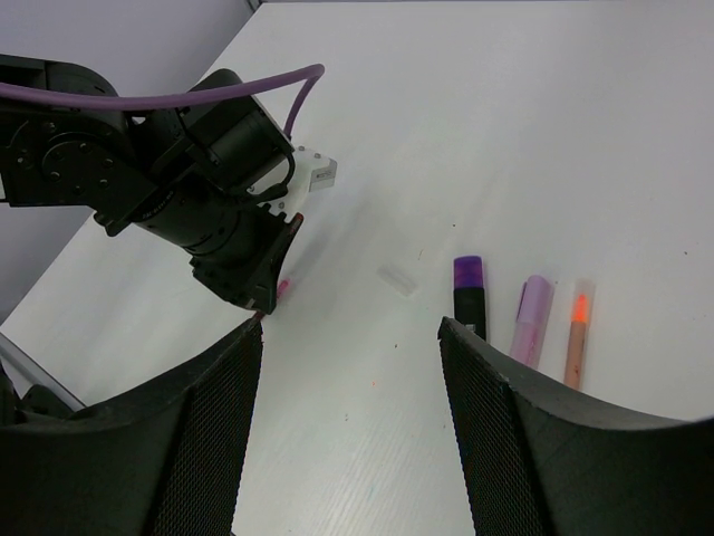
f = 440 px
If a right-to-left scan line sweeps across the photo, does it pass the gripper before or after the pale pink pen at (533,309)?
after
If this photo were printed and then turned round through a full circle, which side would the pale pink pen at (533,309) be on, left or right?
right
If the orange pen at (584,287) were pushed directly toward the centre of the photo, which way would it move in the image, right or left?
left
